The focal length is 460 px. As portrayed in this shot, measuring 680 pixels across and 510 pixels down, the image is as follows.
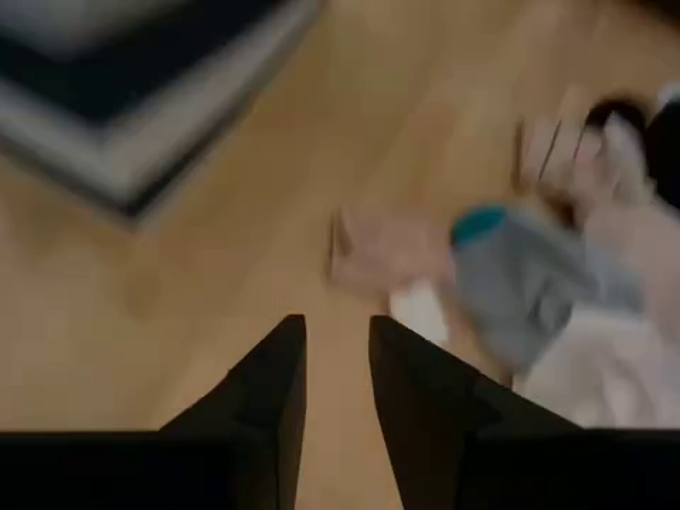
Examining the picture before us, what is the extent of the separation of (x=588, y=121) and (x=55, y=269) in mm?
497

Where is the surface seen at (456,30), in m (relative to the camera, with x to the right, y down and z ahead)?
(0.119, -0.232, 0.486)

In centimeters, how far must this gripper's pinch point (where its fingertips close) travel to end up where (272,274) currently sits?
24.1

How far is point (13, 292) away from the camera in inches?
11.60

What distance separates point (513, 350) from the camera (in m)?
0.355

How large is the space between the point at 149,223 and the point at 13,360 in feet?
0.424

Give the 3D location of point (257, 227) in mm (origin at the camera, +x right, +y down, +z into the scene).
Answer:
(-65, -22, 356)

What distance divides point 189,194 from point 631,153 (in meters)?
0.381

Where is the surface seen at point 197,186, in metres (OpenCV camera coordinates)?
(-0.113, -0.054, 0.356)

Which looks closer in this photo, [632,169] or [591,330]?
[591,330]

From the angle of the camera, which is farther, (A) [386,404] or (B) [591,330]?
(B) [591,330]

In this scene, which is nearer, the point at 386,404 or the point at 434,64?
the point at 386,404

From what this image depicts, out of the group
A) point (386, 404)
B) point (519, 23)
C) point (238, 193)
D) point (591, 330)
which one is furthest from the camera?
point (519, 23)

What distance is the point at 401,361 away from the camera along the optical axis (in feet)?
0.272

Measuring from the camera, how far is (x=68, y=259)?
31.2cm

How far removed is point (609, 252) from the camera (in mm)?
394

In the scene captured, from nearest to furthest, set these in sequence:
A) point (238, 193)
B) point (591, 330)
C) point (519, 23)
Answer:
point (591, 330) → point (238, 193) → point (519, 23)

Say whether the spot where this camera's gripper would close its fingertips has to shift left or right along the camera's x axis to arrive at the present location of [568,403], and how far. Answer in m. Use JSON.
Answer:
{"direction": "right", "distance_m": 0.148}

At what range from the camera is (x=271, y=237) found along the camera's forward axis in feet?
1.167

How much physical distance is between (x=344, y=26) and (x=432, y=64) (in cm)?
9.4

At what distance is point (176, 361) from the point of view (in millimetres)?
306

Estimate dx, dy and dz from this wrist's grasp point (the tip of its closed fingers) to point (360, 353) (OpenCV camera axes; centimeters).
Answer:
(1.4, 5.2, 23.1)

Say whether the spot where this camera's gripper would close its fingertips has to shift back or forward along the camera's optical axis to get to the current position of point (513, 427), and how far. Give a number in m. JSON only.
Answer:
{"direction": "back", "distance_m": 0.049}

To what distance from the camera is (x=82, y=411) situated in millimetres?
281

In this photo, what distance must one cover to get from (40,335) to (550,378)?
0.348m

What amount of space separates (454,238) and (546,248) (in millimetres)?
75

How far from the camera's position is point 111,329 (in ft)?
0.992
